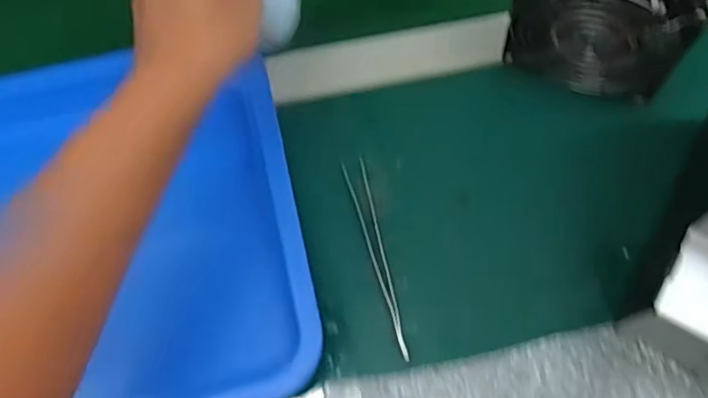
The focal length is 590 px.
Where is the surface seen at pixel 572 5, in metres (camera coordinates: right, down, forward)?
(0.142, -0.125, 0.365)

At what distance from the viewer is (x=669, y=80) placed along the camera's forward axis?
1.319 feet

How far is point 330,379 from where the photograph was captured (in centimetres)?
39.1

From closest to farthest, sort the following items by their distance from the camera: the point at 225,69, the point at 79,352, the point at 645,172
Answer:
the point at 79,352, the point at 225,69, the point at 645,172

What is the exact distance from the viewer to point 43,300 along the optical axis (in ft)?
0.914

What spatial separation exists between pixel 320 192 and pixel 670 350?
26.3cm

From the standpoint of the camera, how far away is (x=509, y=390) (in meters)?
0.372

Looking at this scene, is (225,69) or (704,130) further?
(704,130)

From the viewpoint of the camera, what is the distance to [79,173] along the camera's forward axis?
291 millimetres

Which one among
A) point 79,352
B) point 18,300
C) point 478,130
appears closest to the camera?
point 18,300

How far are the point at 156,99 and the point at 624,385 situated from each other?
32.6 cm

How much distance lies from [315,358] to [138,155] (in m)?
0.156

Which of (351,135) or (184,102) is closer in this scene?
(184,102)

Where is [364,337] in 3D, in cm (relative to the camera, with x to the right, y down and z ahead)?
(0.8, 9.1, 39.3)

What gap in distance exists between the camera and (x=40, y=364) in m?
0.278

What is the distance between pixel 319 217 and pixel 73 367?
0.177m

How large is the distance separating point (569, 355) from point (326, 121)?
243 mm

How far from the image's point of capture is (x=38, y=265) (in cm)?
27.7

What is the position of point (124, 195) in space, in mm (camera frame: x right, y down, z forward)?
(-109, -2, 306)

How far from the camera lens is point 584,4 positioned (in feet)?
1.182

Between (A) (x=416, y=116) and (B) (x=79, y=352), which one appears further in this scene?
(A) (x=416, y=116)

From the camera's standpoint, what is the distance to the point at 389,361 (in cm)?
38.5

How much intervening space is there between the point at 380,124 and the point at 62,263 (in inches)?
9.87
